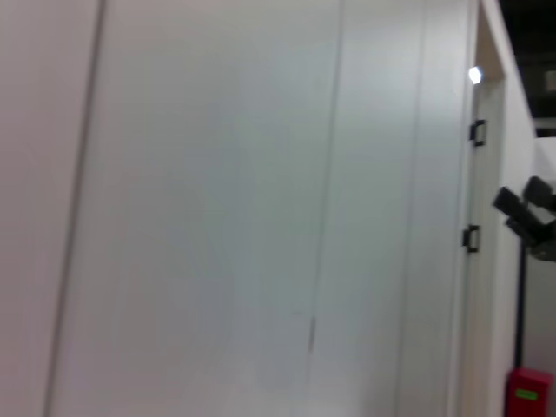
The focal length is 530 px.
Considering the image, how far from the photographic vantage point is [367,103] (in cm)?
67.7

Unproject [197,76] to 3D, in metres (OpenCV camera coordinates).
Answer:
(-0.058, -0.105, 0.415)

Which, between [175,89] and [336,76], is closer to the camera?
[175,89]

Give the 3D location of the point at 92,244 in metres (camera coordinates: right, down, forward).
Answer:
(-0.116, 0.022, 0.345)

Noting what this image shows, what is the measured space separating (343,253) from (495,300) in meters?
0.727

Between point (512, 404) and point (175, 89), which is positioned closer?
point (175, 89)

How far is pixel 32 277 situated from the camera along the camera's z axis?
313 mm

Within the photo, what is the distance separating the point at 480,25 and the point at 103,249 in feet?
3.436

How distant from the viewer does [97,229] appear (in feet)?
1.139

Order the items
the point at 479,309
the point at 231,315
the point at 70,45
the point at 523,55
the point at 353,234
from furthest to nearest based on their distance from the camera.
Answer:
1. the point at 523,55
2. the point at 479,309
3. the point at 353,234
4. the point at 231,315
5. the point at 70,45

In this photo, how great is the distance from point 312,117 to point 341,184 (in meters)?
0.104

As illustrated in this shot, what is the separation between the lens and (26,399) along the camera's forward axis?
1.030 ft

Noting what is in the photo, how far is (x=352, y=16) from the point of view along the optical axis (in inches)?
24.56

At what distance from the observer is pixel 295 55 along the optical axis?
1.734 feet

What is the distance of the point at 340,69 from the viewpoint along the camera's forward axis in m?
0.610

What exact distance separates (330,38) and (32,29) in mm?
354

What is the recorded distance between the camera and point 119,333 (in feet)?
1.204

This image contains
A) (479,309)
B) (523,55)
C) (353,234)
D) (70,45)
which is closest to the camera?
(70,45)

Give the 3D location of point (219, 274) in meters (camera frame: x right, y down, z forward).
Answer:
(-0.045, 0.055, 0.452)

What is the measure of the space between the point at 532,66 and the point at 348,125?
213.6 cm

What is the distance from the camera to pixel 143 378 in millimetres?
387

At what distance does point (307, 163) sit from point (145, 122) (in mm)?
227

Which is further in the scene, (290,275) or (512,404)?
(512,404)
